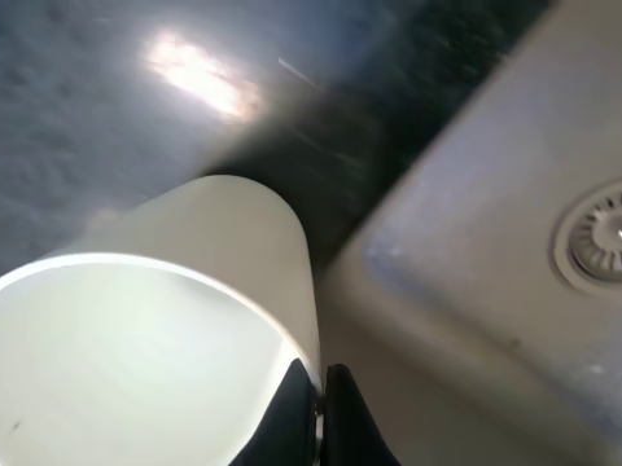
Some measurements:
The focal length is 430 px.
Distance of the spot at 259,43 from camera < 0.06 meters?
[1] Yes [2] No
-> [2]
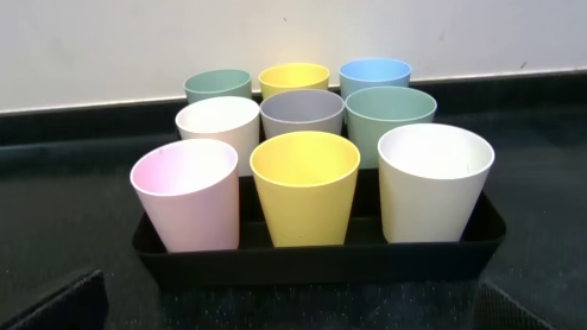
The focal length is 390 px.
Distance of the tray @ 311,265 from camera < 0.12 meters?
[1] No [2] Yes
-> [1]
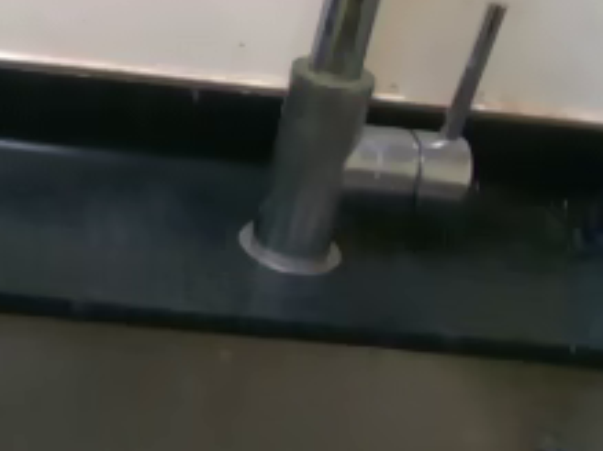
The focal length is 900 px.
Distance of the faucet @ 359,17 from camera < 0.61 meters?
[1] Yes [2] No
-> [1]
